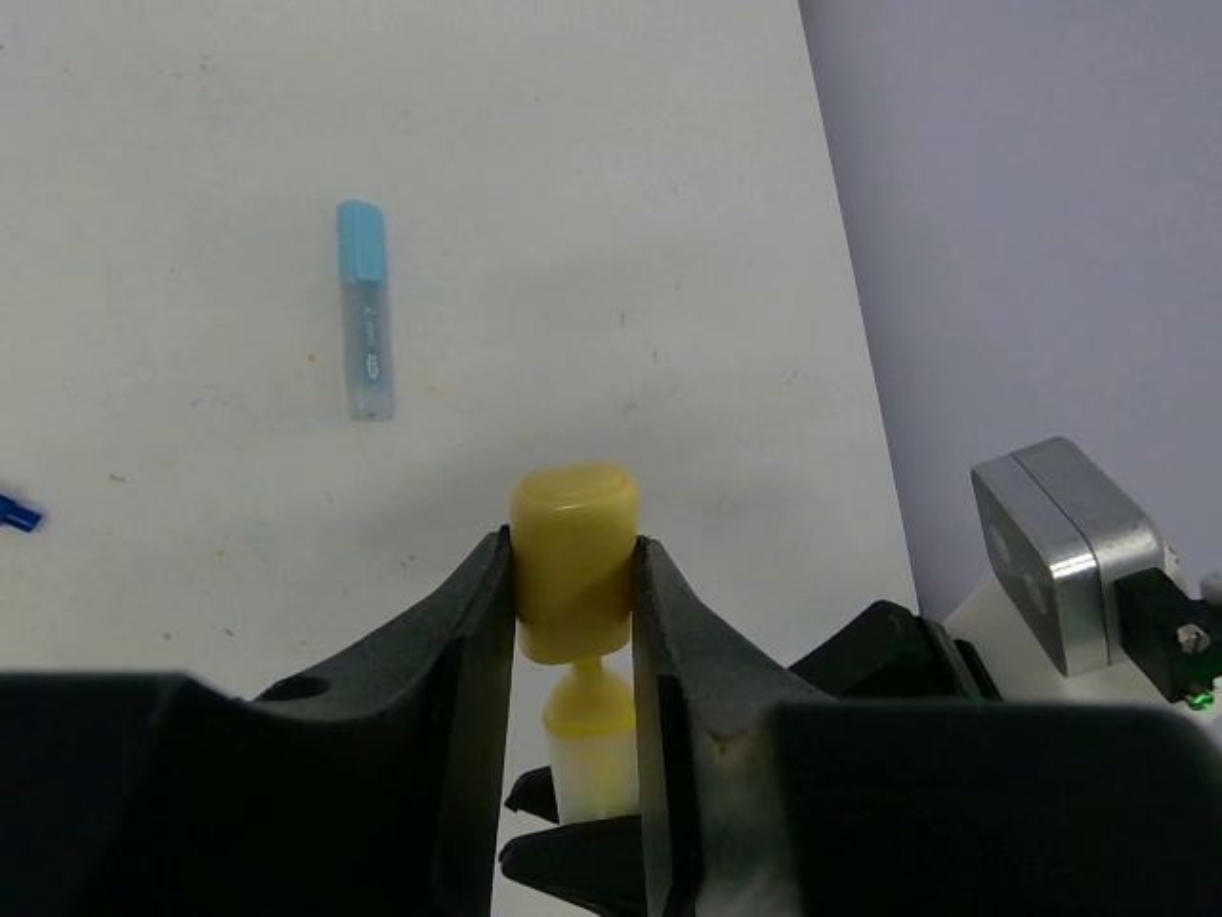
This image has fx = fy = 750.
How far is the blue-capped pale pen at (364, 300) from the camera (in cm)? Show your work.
Actual size ≈ 11.9 cm
Opposite edges: (359, 200), (371, 421)
Size in pixels = √((371 − 359)² + (421 − 200)²) = 221 px
Distance from the camera = focal length × actual size ÷ size in pixels = 750 × 11.9 ÷ 221 = 40.4 cm
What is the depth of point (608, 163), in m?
0.524
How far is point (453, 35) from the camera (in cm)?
45.8
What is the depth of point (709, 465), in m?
0.561
